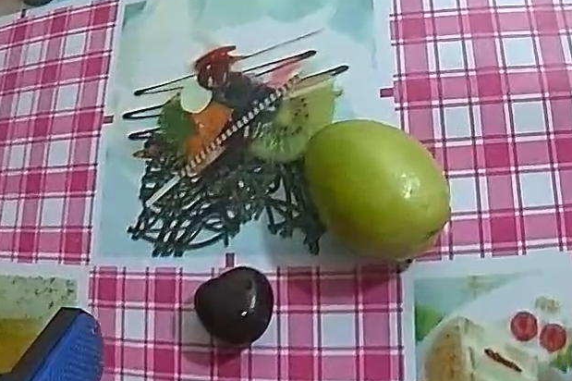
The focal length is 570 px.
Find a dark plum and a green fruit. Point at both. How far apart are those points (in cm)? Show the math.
Dark plum: pixel (234, 305), depth ≈ 17.8 cm
Green fruit: pixel (377, 188), depth ≈ 16.6 cm
Offset in the image plane ≈ 6.0 cm
Depth offset = 17.8 - 16.6 = 1.2 cm
Straight-line distance = sqrt(offset in the image plane^2 + depth offset^2) = sqrt(6.0^2 + 1.2^2) = 6.1 cm
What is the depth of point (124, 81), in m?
0.235
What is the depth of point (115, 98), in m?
0.233
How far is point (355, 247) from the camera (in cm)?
17.5
